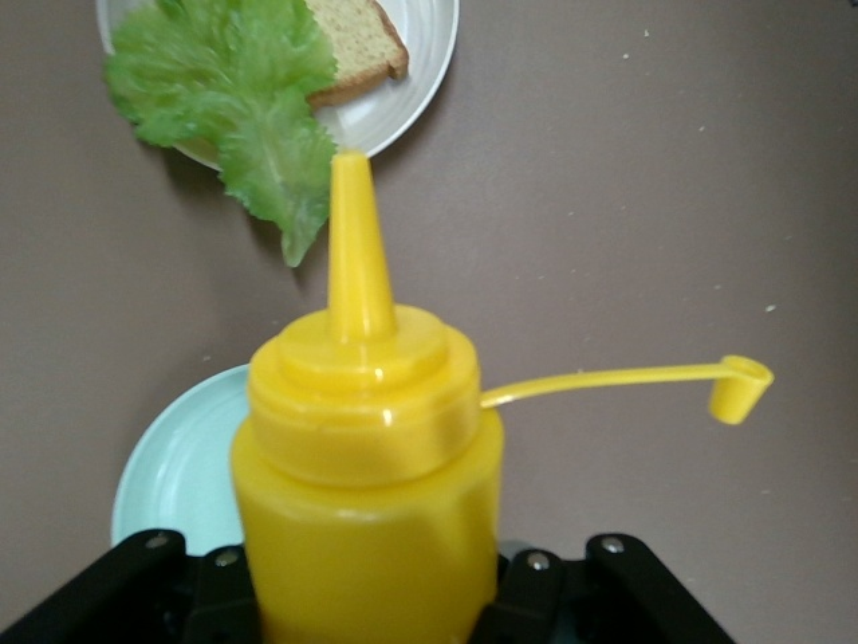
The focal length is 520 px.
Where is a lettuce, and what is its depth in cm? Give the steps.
Pixel: (227, 81)
Opposite edges: (136, 133), (327, 133)
Span in pixels = 327 - 136 = 191 px
True span ≈ 10.1 cm
Depth = focal length · true span / span in pixels = 520 · 10.1 / 191 = 27.5 cm
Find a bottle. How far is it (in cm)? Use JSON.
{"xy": [363, 456], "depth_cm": 7.2}
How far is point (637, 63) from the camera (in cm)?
31.9
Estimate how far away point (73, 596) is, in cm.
8.8
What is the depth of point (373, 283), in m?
0.077
